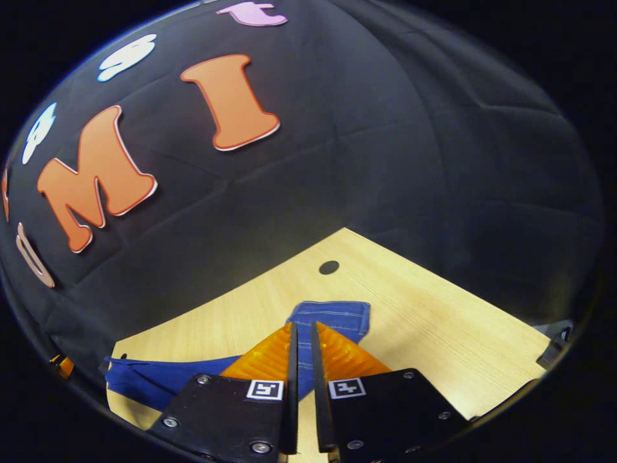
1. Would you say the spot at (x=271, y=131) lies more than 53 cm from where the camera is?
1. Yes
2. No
2.
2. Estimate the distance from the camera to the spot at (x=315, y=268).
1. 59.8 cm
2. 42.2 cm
2.
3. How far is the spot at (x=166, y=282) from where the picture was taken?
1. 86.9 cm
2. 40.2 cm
2.
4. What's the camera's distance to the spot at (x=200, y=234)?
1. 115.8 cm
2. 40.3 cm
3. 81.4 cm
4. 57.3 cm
2.
